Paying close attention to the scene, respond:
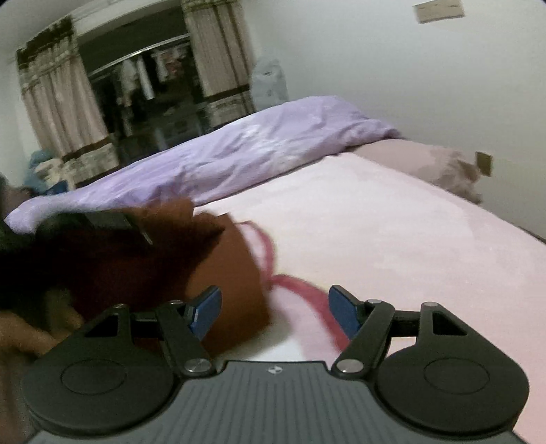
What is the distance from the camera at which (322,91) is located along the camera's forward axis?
1651mm

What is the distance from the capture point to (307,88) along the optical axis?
179.7 cm

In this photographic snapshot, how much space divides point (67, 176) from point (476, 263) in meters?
2.666

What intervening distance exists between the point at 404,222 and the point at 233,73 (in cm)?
240.1

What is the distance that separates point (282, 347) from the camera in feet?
0.623

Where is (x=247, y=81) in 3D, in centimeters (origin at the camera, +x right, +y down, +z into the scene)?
(-25.1, -135.6, 221.0)

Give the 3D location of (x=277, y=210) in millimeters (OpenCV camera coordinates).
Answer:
(7, -19, 409)

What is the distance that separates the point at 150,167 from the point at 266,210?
0.464m

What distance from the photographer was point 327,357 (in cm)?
16.9

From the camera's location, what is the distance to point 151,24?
78.24 inches

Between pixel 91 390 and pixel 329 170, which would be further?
pixel 329 170

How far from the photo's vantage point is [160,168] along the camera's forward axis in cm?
65.8

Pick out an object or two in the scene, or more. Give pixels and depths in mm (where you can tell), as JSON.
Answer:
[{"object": "garment", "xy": [218, 271]}, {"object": "rumpled purple duvet", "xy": [239, 156], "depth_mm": 578}, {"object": "white wall", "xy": [412, 83], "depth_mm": 959}, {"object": "pink sheet", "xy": [395, 240], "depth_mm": 265}]

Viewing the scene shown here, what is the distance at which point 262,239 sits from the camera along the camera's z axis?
34.7 centimetres

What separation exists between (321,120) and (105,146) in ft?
6.980

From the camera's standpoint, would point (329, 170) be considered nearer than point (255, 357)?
No

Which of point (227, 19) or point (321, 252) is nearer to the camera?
point (321, 252)

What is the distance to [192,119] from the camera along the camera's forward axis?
10.219 feet
